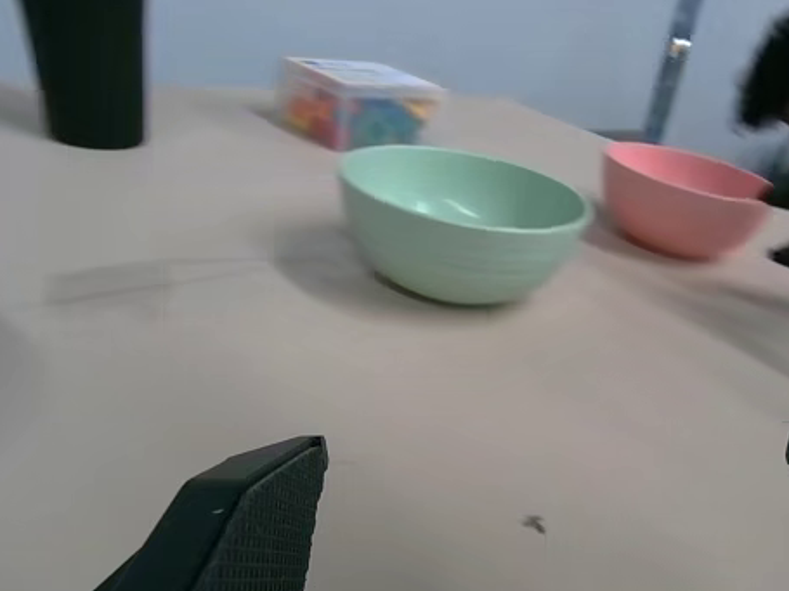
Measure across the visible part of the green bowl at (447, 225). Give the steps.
Physical span ≈ 11.4 cm
Opposite edges: (345, 205), (573, 250)
Apparent span = √((573 - 345)² + (250 - 205)²) = 232 px
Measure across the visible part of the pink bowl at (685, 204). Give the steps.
Physical span ≈ 11.1 cm
Opposite edges: (604, 182), (757, 225)
Apparent span = √((757 - 604)² + (225 - 182)²) = 159 px
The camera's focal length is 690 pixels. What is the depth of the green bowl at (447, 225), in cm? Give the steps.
Distance from the camera = focal length × physical span / apparent span = 690 × 11.4 / 232 = 33.9 cm
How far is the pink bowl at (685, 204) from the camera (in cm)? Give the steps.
Distance from the camera = focal length × physical span / apparent span = 690 × 11.1 / 159 = 48.2 cm
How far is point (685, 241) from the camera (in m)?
0.483
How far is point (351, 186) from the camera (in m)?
0.326
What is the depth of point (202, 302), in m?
0.324
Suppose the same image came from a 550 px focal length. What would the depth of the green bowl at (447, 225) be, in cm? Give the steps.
Distance from the camera = focal length × physical span / apparent span = 550 × 11.4 / 232 = 27.0 cm
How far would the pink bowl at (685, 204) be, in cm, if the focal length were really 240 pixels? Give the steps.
Distance from the camera = focal length × physical span / apparent span = 240 × 11.1 / 159 = 16.8 cm
